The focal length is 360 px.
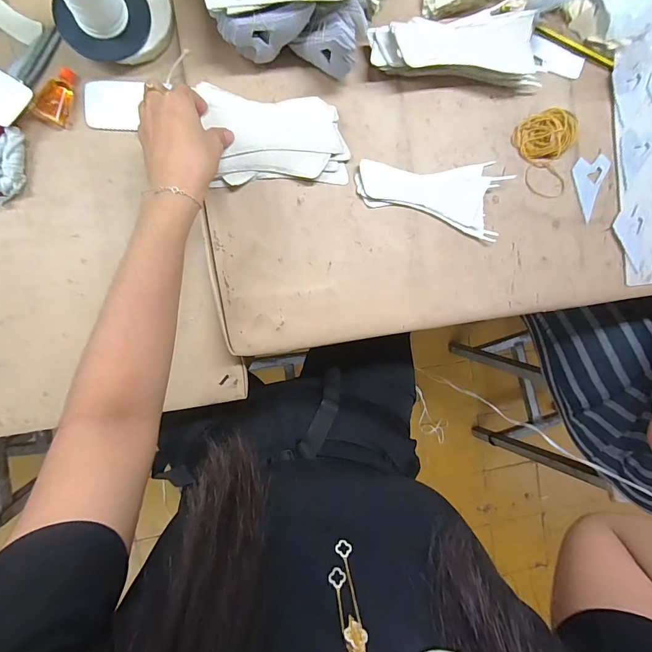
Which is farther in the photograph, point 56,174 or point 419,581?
point 56,174

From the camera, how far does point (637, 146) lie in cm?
46.1

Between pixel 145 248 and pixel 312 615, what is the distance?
27.9 cm

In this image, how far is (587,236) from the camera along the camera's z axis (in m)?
0.469

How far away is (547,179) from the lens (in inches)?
17.87

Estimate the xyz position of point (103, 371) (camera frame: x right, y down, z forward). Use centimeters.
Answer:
(-18.0, 3.7, 29.2)

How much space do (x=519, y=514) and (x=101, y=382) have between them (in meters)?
1.475

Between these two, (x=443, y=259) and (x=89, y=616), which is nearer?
(x=89, y=616)

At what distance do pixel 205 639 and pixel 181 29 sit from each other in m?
0.535

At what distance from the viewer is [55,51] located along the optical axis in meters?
0.398

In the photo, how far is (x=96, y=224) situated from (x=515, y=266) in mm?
514

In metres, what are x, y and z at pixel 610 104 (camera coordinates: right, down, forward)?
(0.357, -0.280, 0.455)

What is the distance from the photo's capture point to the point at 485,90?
43.5 centimetres

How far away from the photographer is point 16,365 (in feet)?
1.370

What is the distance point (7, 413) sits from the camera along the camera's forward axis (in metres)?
0.419

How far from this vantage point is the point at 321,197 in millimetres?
420

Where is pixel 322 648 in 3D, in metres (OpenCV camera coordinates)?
(-0.002, 0.160, 0.182)

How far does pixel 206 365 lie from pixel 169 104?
0.278 metres

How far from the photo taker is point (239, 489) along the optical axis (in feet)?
0.779

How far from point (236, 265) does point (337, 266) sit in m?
0.117

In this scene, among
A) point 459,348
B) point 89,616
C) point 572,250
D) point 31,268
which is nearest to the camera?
point 89,616

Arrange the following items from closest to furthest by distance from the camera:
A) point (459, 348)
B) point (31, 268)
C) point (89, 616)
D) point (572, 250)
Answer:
point (89, 616)
point (31, 268)
point (572, 250)
point (459, 348)

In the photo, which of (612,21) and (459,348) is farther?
(459,348)
